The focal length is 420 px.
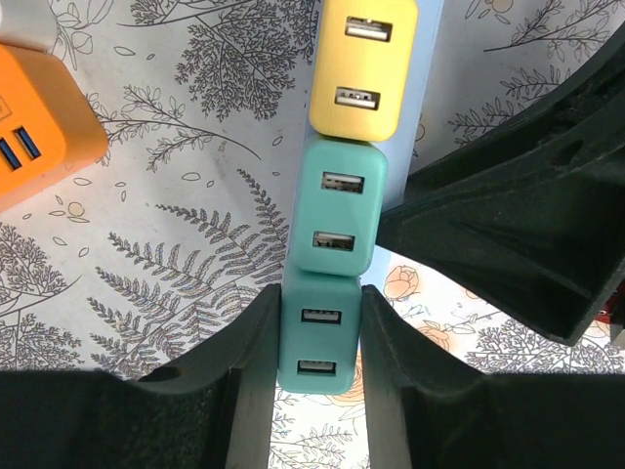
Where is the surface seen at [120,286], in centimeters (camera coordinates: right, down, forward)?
(-9.6, 2.6, 21.3)

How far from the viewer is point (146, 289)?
0.213m

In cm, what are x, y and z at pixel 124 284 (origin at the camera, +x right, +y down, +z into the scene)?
(-9.4, 2.5, 21.3)

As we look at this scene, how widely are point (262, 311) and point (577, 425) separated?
3.56 inches

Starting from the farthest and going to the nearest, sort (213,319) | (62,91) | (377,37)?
(213,319) → (62,91) → (377,37)

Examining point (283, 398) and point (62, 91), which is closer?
point (62, 91)

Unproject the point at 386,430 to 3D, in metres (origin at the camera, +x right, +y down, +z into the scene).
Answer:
(0.012, 0.033, 0.070)

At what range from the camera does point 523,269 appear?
14.1cm

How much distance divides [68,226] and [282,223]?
0.338ft

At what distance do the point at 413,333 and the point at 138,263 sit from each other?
0.157 m

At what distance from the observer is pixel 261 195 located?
0.198 metres

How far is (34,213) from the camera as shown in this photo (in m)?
0.204

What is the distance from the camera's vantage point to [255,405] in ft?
0.274

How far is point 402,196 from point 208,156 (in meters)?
0.090

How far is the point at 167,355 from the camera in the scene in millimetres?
223

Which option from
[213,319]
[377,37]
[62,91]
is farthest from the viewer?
[213,319]

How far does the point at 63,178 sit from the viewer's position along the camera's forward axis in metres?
0.199

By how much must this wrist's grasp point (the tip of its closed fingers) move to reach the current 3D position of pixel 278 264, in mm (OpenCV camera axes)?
(-20, -6, 58)

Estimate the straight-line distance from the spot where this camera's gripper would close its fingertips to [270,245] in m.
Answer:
0.063

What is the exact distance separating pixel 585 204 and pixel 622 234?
0.50 inches

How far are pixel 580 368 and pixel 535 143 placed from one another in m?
0.144

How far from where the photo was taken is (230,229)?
203mm

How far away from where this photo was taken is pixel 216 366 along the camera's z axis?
0.255ft

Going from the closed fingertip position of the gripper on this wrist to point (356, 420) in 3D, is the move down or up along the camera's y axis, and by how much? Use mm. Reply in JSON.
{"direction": "down", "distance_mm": 84}

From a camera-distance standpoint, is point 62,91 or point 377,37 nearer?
point 377,37

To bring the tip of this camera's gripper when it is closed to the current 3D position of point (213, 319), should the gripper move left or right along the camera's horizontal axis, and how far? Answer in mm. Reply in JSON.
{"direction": "left", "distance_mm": 55}

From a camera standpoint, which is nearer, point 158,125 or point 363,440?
point 158,125
